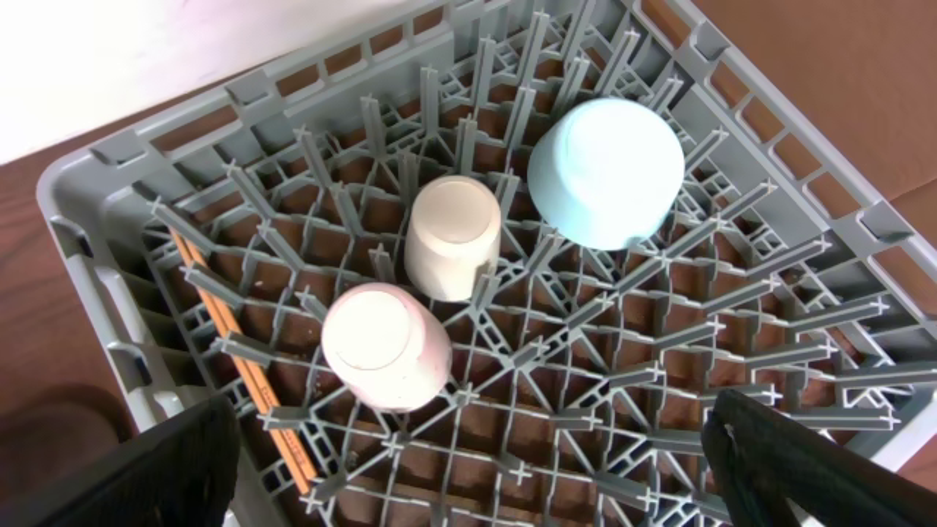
<question>In the left-right direction, how far is the grey rack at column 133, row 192 from the fingers? No need to be exact.</question>
<answer>25 centimetres to the left</answer>
<question>How far are the tips of the gripper jaws from the chopsticks? No need to be exact.</question>
<answer>29 centimetres</answer>
<question>so is the light-blue bowl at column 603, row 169 left of the tool tip or what
Yes or no?</question>
<answer>No</answer>
<question>Where does the white cup at column 451, row 236 sit laterally compared with the fingertips? No need to be exact.</question>
<answer>1 centimetre to the left</answer>
<question>Sighting down the gripper, is the pink cup at column 384, row 344 within 4 centimetres of that line? Yes or no?</question>
<answer>No</answer>
